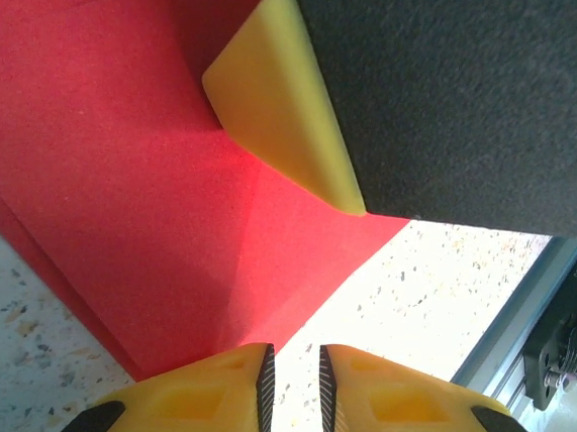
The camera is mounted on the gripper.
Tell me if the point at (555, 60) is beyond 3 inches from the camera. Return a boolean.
false

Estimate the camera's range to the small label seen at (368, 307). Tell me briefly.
I don't see a small label.

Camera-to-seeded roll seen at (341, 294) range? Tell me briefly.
I can't see the seeded roll here.

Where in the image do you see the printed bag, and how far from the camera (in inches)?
I don't see any printed bag in this image.

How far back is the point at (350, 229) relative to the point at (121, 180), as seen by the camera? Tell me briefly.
The point at (350, 229) sits 1.8 inches further back.

